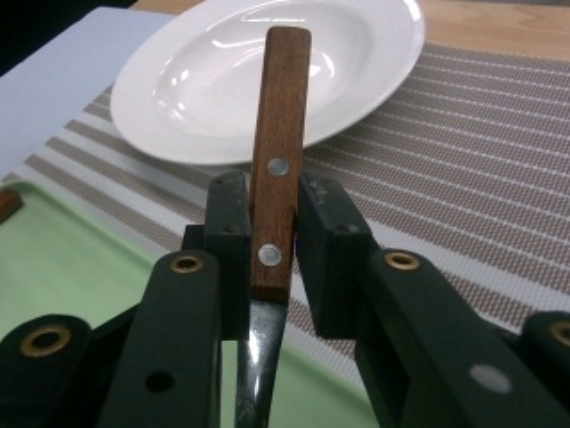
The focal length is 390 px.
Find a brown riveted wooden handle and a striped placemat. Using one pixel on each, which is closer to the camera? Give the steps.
Brown riveted wooden handle: at (278, 134), depth ≈ 10.4 cm
Striped placemat: at (476, 168), depth ≈ 20.3 cm
Compare the depths: 10.4 < 20.3
Answer: brown riveted wooden handle
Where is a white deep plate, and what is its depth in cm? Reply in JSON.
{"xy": [184, 97], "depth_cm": 29.6}
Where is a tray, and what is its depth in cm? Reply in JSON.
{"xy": [50, 264], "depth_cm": 23.8}
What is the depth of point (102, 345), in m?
0.07
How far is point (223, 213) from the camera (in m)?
0.08
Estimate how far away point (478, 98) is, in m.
0.23
